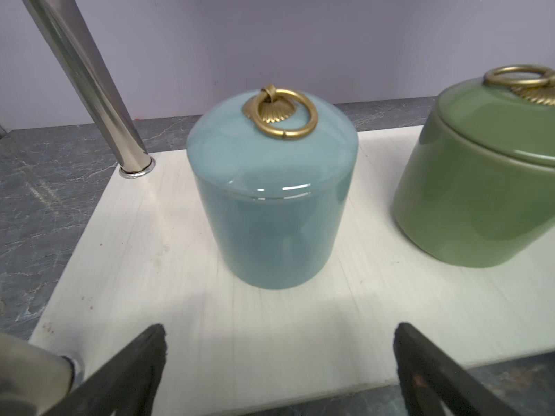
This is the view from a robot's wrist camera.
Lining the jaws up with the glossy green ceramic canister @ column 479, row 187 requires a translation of 95 millimeters right and 46 millimeters up.
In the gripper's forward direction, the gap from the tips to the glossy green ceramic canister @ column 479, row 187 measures 38 millimeters.
